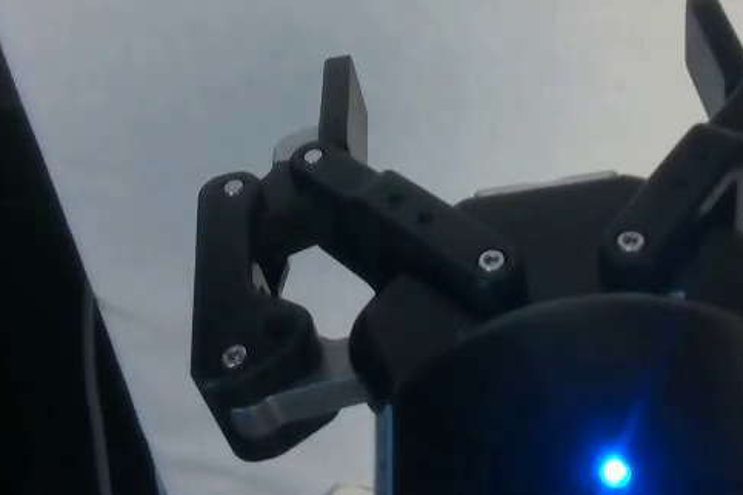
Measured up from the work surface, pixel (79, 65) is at 0.000 m.
